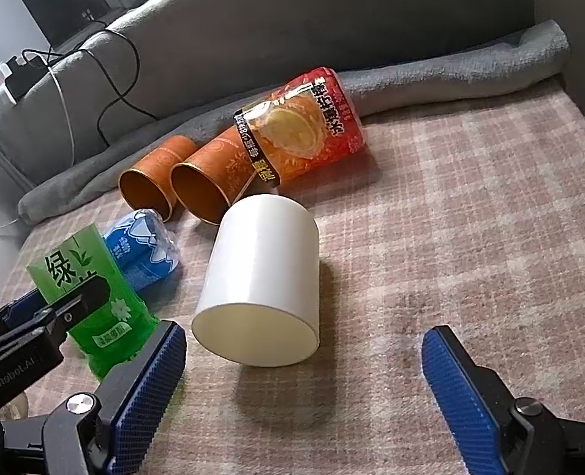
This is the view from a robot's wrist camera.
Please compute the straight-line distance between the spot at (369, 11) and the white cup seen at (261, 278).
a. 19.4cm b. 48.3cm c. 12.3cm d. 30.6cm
d. 30.6cm

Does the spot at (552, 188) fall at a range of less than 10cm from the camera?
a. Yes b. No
b. No

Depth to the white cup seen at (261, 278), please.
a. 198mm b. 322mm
a. 198mm

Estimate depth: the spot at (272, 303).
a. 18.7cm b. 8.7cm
a. 18.7cm

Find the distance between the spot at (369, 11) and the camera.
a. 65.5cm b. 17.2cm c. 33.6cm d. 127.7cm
c. 33.6cm

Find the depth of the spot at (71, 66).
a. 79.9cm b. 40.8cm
b. 40.8cm

